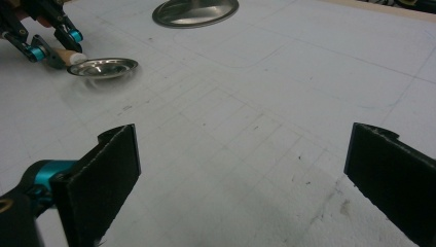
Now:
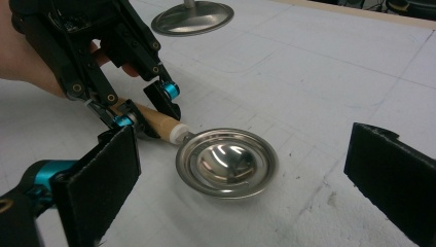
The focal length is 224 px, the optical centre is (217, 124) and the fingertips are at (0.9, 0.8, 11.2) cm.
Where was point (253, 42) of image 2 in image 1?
[259, 36]
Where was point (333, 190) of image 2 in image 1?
[346, 198]
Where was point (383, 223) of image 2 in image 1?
[400, 236]
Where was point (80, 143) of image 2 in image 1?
[77, 140]
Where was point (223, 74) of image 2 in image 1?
[228, 69]
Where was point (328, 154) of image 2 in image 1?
[340, 158]
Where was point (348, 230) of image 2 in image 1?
[363, 242]
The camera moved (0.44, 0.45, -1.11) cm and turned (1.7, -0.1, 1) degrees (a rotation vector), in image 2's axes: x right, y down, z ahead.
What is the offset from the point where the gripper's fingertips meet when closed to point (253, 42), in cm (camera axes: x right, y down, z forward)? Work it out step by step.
In image 1: (259, 36)
Lens distortion: small
Without the rotation = (259, 36) rotated by (-1.7, 0.1, -1) degrees = (257, 43)
Disparity in x = 257 - 253 = 4 px, too small to triangulate
Depth by eye ≈ 30.8 cm
Right of the camera = (x - centre x) * depth / focal length = (253 - 217) * 30.8 / 224 = 5.0 cm
Down from the camera = (y - centre y) * depth / focal length = (42 - 124) * 30.8 / 224 = -11.3 cm
Offset = (right, down, depth) - fingertips = (5.0, -11.3, 30.8) - (0.9, 0.8, 11.2) = (4.1, -12.1, 19.6) cm
Would the fingertips close on that exact spot? no
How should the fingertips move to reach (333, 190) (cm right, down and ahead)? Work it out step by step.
In image 1: (346, 198)
Lens distortion: small
Without the rotation = (346, 198) rotated by (-1.7, 0.1, -1) degrees = (349, 203)
Disparity in x = 349 - 333 = 16 px
Pixels from centre = 349 - 217 = 132 px
Depth = (focal length * move right - pixels from centre * move ahead) / disparity = (224 * 0.44 - 132 * (-1.11)) / 16 = (98.56 - (-146.52)) / 16 = 245.08 / 16 = 15.3 cm
Right of the camera = (x - centre x) * depth / focal length = (333 - 217) * 15.3 / 224 = 7.9 cm
Down from the camera = (y - centre y) * depth / focal length = (190 - 124) * 15.3 / 224 = 4.5 cm
Offset = (right, down, depth) - fingertips = (7.9, 4.5, 15.3) - (0.9, 0.8, 11.2) = (7.0, 3.7, 4.1) cm
Would the fingertips close on that exact spot? no
